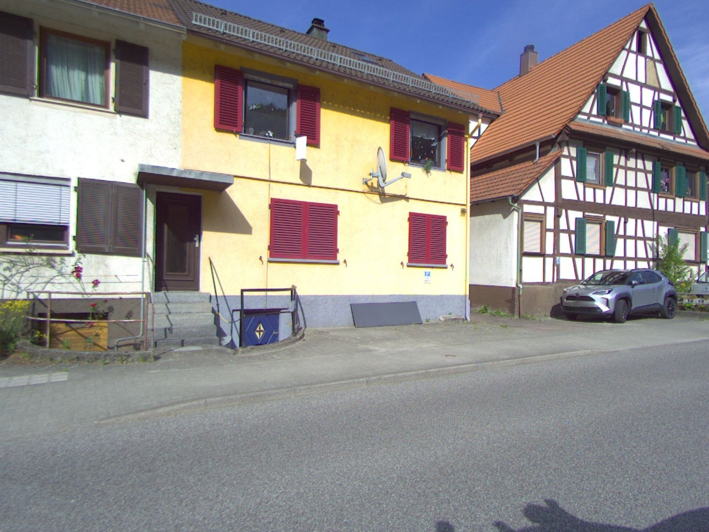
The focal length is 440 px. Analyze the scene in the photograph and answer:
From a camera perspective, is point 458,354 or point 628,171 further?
point 628,171

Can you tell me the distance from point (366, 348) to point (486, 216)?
30.5 feet

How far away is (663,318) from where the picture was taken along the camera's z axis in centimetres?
1298

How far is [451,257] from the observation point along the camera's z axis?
12089 millimetres

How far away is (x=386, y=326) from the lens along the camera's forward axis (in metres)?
10.3

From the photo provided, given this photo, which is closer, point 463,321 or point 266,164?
point 266,164

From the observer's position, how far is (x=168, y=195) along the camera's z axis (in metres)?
8.85

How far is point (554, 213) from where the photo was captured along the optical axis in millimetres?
15152

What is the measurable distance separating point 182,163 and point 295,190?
7.96 ft

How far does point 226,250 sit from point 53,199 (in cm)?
313

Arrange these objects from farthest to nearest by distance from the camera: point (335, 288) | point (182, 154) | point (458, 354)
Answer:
1. point (335, 288)
2. point (182, 154)
3. point (458, 354)

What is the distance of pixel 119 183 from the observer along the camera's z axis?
8.10m

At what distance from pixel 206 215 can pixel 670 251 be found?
17.0 metres

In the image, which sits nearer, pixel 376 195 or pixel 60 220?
pixel 60 220

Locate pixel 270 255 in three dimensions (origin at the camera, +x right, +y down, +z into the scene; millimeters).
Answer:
(-1848, -228, 9518)

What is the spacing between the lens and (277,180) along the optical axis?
9.66 metres

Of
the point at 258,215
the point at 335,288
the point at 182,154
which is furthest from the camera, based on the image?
the point at 335,288

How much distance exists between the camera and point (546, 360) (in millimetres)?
7357

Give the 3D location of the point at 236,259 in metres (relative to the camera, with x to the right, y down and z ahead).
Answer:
(-2.49, -0.13, 9.19)

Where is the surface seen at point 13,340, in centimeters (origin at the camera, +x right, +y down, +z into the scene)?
(-554, 116, 705)

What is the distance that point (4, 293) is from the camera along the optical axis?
24.0 feet

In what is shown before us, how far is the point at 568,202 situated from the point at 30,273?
50.9ft

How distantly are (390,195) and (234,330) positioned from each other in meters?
4.98
